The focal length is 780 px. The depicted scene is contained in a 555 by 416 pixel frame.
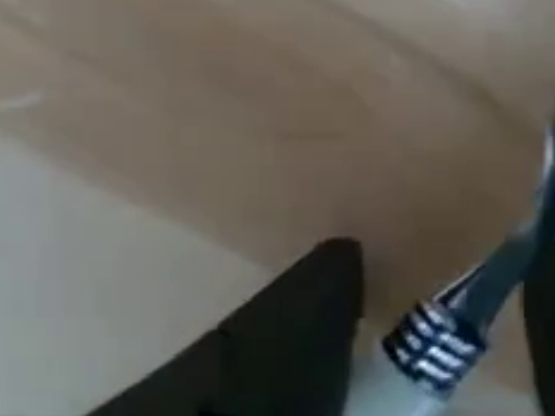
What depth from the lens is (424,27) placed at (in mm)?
94

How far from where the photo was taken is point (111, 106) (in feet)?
0.32

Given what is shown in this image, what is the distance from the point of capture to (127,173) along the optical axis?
9.9cm

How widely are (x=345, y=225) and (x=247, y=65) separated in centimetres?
2.4

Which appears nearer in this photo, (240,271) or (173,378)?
(173,378)

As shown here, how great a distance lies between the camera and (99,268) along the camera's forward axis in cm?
10.3

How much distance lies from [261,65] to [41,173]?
30 mm

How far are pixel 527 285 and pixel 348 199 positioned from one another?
0.03 meters

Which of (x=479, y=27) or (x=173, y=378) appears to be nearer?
(x=173, y=378)

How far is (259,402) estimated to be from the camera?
65 millimetres

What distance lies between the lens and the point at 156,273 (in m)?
0.10

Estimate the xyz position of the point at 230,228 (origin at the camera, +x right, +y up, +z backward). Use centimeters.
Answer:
(-0.6, -0.2, -10.2)

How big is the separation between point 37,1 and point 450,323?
6.4 cm

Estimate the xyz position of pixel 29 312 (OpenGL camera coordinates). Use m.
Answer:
(-0.031, -0.013, -0.104)

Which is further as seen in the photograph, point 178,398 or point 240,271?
point 240,271

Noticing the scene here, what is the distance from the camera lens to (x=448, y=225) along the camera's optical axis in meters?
0.10

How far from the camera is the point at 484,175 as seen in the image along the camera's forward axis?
0.10 metres

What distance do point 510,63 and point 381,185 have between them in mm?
23

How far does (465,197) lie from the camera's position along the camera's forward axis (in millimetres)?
101

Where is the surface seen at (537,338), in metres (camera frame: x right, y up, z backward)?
(0.033, -0.016, -0.097)

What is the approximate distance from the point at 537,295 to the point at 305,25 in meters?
0.04
